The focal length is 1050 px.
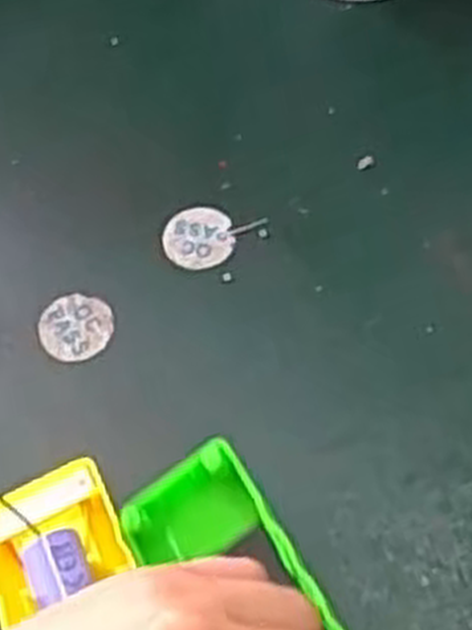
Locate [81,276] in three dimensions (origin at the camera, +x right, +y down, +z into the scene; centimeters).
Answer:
(-5.9, -1.5, 40.5)

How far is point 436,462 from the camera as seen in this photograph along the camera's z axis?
361 millimetres

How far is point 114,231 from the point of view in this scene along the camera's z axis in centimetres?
41.4

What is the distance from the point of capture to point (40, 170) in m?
0.431

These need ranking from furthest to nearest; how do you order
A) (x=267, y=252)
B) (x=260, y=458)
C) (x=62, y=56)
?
(x=62, y=56)
(x=267, y=252)
(x=260, y=458)

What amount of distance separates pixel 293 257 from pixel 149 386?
0.239 feet

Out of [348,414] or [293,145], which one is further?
[293,145]

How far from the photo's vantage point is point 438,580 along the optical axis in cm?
34.5

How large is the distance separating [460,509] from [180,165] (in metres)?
0.169

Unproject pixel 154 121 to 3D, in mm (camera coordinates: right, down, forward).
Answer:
(-34, -80, 432)

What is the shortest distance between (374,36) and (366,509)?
205 millimetres

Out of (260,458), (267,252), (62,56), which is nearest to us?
(260,458)

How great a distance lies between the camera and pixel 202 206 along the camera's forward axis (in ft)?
1.352

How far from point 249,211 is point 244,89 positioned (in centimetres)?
6.1

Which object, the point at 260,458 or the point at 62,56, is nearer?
the point at 260,458

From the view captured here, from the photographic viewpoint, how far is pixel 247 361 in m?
0.382

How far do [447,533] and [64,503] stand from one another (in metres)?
0.123

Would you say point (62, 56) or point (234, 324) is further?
point (62, 56)

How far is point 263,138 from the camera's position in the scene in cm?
42.6

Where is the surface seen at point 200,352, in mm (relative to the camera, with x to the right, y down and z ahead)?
(-12, 13, 386)

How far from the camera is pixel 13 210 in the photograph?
42.5 centimetres

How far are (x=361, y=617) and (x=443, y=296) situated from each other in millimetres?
115

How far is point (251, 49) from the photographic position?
45.0 centimetres
